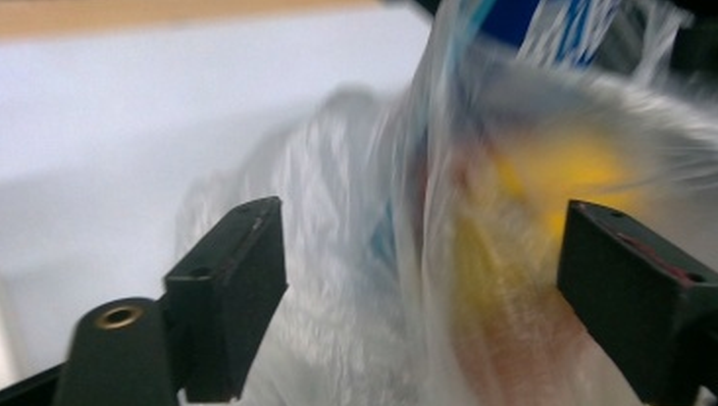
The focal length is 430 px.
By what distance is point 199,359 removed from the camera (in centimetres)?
6.9

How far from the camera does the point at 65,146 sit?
254 mm

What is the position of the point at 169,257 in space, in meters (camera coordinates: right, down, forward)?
(-0.096, 0.028, 0.222)

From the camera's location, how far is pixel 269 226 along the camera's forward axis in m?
0.091

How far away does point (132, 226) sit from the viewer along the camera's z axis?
0.753 ft

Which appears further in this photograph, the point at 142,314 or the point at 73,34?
the point at 73,34

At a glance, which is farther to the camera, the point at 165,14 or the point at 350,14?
the point at 350,14

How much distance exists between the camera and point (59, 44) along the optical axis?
31.1cm

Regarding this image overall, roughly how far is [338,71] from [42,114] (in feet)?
0.685

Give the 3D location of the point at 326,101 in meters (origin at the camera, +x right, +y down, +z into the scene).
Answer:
(-0.024, -0.078, 0.328)

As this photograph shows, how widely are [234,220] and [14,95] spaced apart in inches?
10.47

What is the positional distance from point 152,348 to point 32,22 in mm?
389

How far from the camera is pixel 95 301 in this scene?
0.201 metres

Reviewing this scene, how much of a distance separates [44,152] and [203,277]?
0.785 ft

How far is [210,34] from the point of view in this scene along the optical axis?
36.0 cm

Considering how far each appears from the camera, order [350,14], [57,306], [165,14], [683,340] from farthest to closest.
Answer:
[350,14], [165,14], [57,306], [683,340]

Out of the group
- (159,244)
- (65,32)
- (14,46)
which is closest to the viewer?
(159,244)

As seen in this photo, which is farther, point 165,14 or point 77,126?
point 165,14

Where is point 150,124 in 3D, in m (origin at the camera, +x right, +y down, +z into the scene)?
(-0.133, -0.050, 0.279)

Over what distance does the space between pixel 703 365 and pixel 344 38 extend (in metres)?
0.391

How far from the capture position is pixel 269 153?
0.283m

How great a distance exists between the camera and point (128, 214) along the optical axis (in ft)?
0.766

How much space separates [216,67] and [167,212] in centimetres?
14.3
